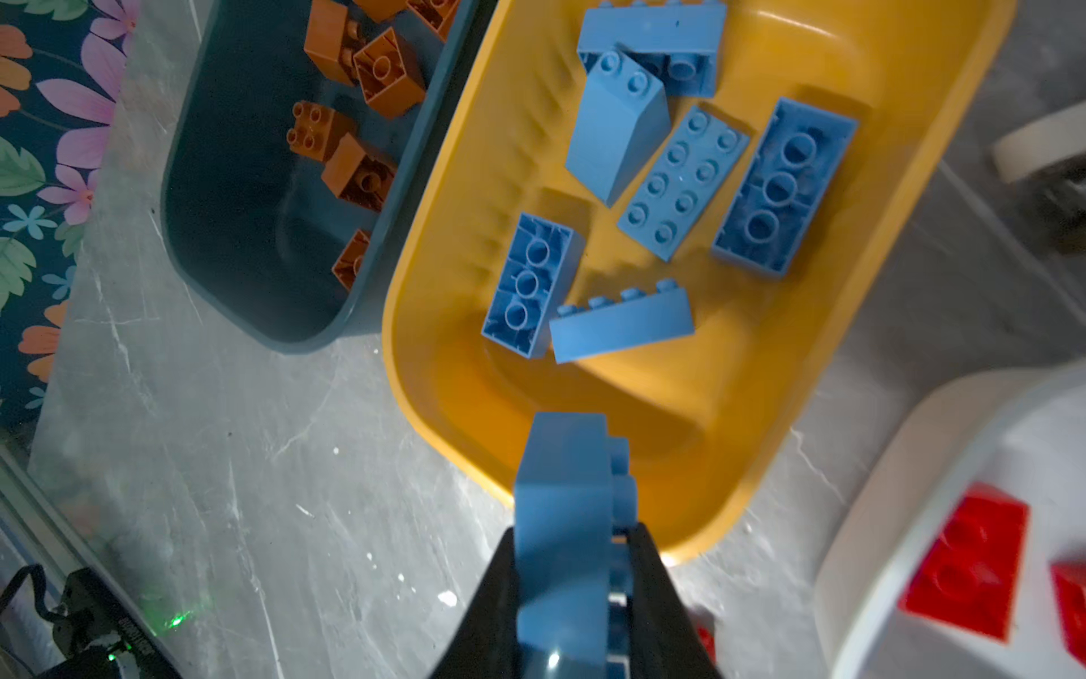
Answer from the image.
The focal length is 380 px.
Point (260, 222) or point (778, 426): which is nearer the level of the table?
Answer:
point (260, 222)
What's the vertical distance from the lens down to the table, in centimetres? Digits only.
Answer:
20.2
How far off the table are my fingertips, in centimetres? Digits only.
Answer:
11.2
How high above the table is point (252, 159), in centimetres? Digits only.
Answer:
3.5
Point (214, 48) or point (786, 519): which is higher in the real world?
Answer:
point (214, 48)
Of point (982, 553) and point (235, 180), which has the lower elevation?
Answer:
point (982, 553)
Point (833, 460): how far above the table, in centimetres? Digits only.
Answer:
0.0
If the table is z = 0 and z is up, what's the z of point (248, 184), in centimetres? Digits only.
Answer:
3.3
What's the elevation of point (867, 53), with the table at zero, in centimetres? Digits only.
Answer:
1.7
